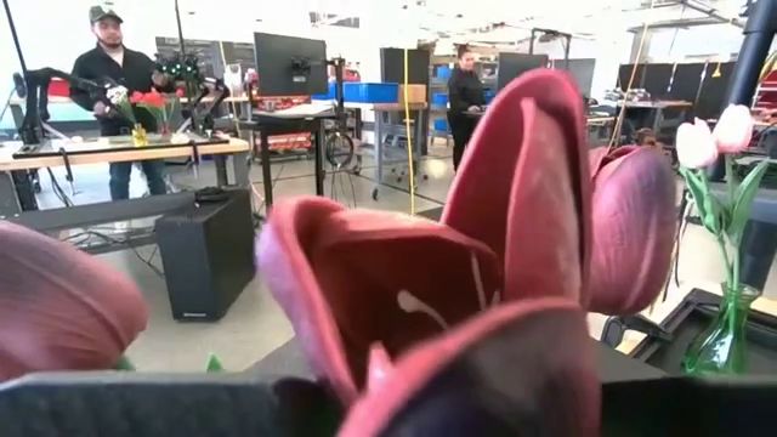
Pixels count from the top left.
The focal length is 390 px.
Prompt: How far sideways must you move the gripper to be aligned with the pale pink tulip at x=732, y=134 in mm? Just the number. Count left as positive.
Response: -326

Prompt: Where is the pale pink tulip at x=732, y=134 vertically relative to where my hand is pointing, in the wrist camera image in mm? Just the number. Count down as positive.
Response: -6

